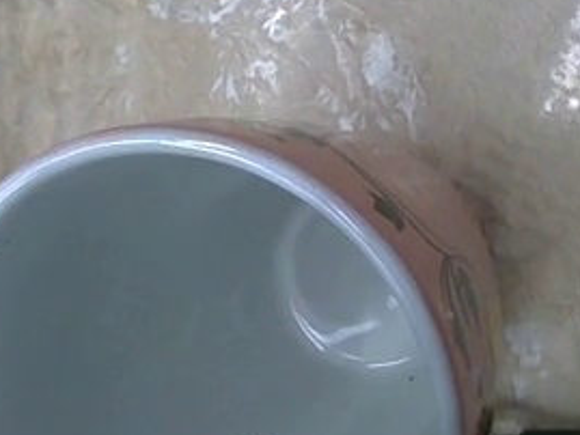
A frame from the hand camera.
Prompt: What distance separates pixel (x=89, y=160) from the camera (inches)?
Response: 5 in

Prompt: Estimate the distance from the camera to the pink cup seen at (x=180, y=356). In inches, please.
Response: 7 in

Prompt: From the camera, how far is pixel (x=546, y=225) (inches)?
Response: 8 in

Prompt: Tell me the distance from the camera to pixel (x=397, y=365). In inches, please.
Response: 9 in

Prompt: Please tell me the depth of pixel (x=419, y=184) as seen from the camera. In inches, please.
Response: 7 in

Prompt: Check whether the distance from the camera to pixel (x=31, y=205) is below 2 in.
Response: no

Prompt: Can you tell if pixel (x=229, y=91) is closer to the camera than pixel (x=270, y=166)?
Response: no

